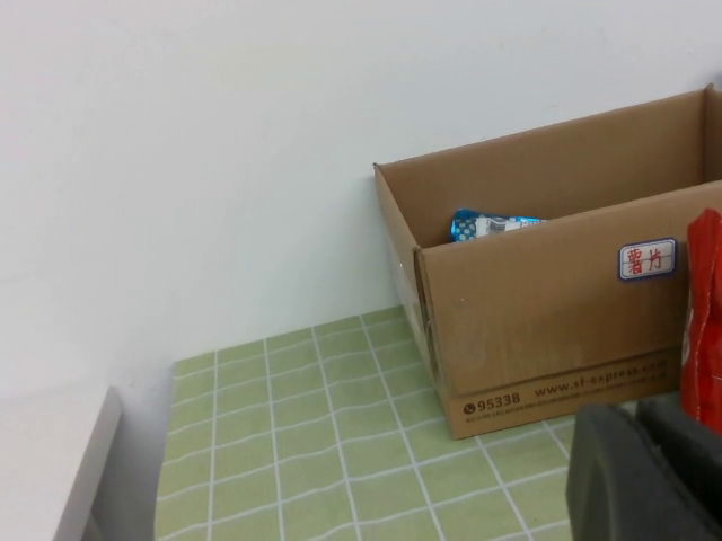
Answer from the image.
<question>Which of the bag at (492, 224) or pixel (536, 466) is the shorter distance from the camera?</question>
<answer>pixel (536, 466)</answer>
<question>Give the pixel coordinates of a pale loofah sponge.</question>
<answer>No pale loofah sponge visible.</answer>
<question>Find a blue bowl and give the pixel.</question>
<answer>Blue bowl not visible.</answer>
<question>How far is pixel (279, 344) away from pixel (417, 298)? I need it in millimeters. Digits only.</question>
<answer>264</answer>
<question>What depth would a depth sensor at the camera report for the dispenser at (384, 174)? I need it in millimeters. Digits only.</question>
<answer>Not visible.</answer>
